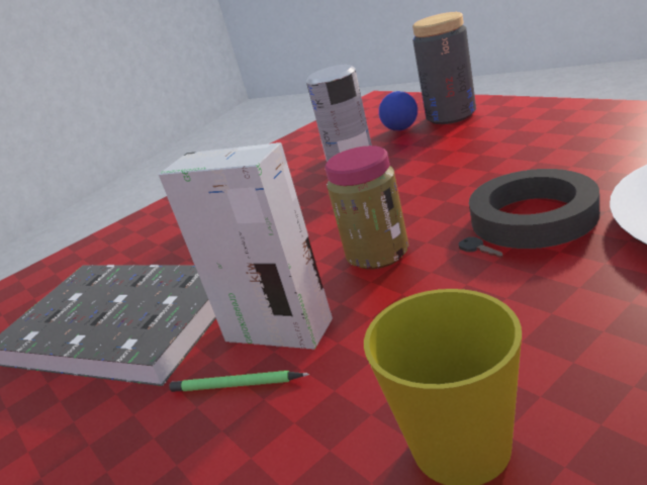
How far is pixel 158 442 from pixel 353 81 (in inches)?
20.16

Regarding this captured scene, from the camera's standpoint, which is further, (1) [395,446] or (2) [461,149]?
(2) [461,149]

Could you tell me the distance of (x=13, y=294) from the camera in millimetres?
701

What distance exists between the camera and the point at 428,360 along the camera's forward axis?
1.196 feet

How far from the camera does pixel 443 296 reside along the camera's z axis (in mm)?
349

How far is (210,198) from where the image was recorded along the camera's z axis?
0.426m

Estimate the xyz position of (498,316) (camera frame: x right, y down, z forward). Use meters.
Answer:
(0.097, 0.041, 0.329)

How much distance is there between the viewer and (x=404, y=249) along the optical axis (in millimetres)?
552

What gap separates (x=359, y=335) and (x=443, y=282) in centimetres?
9.2

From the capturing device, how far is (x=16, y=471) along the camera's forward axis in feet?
1.401

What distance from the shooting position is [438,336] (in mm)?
360

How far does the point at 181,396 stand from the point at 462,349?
227mm

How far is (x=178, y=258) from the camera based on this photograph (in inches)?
26.66

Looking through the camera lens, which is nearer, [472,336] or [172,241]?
[472,336]

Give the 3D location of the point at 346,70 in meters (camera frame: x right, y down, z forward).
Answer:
(0.029, -0.221, 0.751)

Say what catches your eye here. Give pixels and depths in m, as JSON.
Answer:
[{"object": "jar", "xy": [444, 68], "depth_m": 0.798}, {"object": "box", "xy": [250, 245], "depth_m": 0.435}, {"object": "book", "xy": [111, 324], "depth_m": 0.535}, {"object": "pen", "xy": [235, 381], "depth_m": 0.448}]

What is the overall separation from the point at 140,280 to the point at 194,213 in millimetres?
195

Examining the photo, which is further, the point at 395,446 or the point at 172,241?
the point at 172,241
